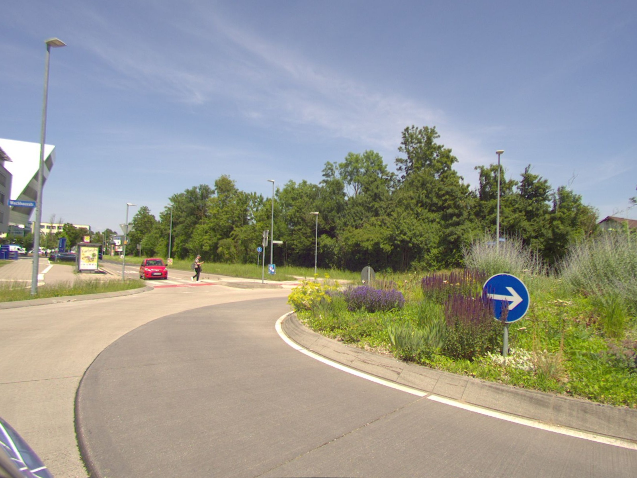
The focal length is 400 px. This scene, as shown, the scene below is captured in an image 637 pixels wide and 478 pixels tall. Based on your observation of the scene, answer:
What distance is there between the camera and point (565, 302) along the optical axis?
212 inches

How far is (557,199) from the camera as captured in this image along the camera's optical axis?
33.6 m

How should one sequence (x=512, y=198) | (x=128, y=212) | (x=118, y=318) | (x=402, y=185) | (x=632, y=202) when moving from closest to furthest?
(x=118, y=318) → (x=128, y=212) → (x=512, y=198) → (x=632, y=202) → (x=402, y=185)

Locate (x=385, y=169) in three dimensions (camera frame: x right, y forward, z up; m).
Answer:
(9.85, 58.04, 9.88)

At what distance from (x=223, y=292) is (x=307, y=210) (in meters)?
28.7

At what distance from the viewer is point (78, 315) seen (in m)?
11.2

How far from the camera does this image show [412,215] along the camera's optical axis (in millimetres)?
38425

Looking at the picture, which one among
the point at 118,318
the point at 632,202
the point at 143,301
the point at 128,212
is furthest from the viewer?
the point at 632,202

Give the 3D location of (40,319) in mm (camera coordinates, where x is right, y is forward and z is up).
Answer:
(-7287, 10481, -2048)

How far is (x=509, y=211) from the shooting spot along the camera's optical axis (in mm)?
34384

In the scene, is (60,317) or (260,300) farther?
(260,300)

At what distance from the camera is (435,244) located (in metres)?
36.2

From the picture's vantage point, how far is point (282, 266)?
53.9m

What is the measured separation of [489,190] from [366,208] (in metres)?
12.8

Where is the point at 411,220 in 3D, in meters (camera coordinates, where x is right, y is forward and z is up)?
(8.65, 36.64, 1.65)

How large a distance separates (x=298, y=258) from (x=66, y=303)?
124ft

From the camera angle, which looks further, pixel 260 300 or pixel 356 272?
pixel 356 272

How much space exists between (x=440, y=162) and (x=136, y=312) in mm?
44133

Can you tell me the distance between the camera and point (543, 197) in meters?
33.8

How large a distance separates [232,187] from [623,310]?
2910 inches

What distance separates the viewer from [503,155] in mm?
24620

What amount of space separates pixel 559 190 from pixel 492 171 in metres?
5.63

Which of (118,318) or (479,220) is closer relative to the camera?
(118,318)
